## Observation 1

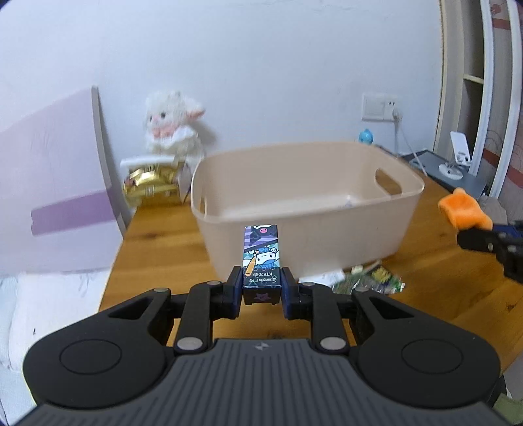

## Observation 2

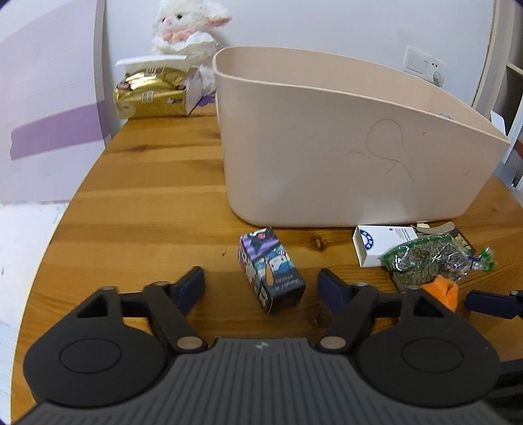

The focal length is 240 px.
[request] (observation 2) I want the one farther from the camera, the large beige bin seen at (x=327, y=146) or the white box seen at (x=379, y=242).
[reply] The white box
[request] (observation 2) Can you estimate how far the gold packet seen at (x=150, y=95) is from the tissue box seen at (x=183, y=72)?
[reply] 0.066 meters
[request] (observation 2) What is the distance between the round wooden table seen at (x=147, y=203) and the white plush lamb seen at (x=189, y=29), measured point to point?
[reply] 0.365 meters
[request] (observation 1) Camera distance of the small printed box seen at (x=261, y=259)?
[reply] 0.147 meters
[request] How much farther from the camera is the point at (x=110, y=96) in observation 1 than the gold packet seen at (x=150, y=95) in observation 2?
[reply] 0.201 meters
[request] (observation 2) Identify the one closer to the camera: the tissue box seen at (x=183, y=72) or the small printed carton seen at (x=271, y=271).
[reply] The small printed carton
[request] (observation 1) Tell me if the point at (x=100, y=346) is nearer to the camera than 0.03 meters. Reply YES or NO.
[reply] NO
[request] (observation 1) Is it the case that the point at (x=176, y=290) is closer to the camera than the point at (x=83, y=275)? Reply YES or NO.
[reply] YES
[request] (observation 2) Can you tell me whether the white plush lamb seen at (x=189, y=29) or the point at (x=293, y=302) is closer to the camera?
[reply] The point at (x=293, y=302)
